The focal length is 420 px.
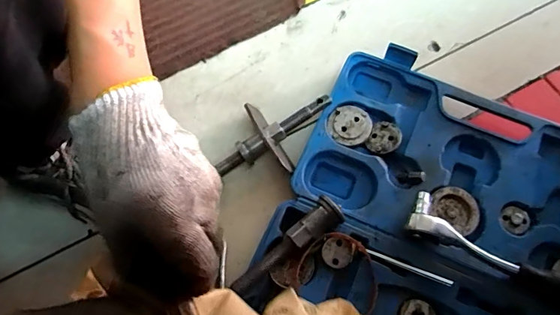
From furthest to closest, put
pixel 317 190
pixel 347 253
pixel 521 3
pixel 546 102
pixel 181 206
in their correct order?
pixel 521 3 → pixel 546 102 → pixel 317 190 → pixel 347 253 → pixel 181 206

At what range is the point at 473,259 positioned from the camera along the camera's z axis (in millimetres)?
423

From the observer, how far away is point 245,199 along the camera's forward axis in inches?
18.47

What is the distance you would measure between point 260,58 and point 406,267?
0.306 metres

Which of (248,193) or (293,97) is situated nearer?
(248,193)

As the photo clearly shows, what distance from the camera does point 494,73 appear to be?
21.00 inches

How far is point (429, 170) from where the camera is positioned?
46.2 cm

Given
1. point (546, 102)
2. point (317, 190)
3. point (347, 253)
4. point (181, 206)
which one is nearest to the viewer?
point (181, 206)

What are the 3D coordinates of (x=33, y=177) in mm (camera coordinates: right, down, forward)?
(-223, 18, 382)

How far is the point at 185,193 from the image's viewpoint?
0.789ft

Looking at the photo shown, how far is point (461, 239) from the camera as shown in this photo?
16.19 inches

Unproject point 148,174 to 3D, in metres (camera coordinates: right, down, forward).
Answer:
(-0.075, 0.010, 0.240)

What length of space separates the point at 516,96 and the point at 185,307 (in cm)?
46.5

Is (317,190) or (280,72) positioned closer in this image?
(317,190)

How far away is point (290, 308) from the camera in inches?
10.18

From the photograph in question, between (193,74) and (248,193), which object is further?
(193,74)

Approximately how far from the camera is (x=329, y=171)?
47.9 centimetres

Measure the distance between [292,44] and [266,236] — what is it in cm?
25.6

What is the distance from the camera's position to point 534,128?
1.567ft

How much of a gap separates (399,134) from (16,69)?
1.245 feet

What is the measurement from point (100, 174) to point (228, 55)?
0.328 m

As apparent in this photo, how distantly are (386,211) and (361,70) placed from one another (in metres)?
0.181

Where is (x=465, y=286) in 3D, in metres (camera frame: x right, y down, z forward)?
(0.182, 0.126, 0.413)
